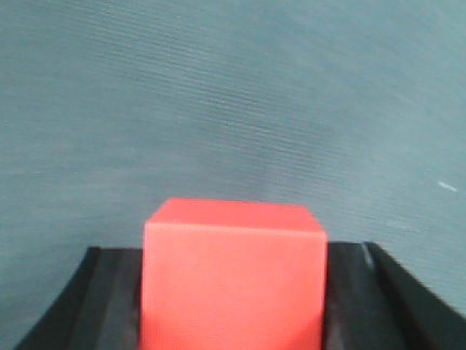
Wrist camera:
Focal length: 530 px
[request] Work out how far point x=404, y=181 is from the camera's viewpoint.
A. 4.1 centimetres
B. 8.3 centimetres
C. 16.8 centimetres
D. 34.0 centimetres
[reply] C
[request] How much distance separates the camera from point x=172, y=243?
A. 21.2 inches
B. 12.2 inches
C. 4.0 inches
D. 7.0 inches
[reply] C
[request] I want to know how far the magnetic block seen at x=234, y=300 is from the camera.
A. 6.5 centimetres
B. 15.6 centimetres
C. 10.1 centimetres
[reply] C
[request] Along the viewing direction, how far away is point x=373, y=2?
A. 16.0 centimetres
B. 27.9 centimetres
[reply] A
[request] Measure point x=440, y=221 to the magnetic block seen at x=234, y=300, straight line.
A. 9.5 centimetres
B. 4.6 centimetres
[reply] A
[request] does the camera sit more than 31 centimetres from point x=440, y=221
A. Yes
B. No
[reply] B
